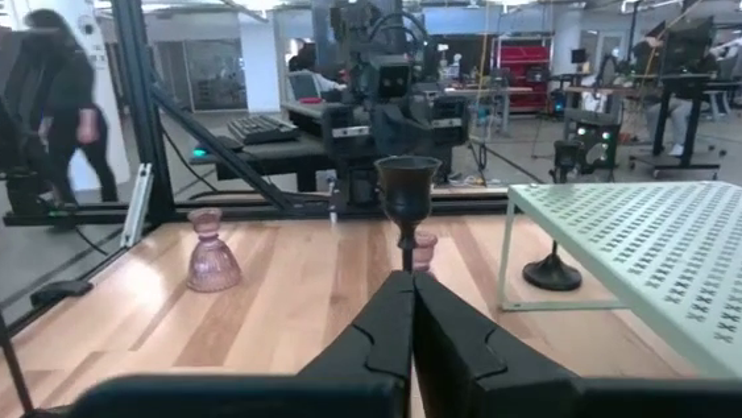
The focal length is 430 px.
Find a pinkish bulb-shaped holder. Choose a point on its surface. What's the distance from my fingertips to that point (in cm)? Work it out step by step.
Where the fingertips would meet: at (414, 289), depth ~ 10.9 cm
Pinkish bulb-shaped holder: at (214, 265), depth ~ 52.2 cm
Ahead = object depth - fingertip depth = 52.2 - 10.9 = 41.3 cm
Right of the fingertips ~ -20.3 cm
Down from the fingertips ~ 4.1 cm
Total distance = sqrt(ahead**2 + right**2 + down**2) = sqrt(41.3**2 + (-20.3)**2 + 4.1**2) = 46.2 cm
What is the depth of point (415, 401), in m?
0.34
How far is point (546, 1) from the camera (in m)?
4.34
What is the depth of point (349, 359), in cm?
6.2
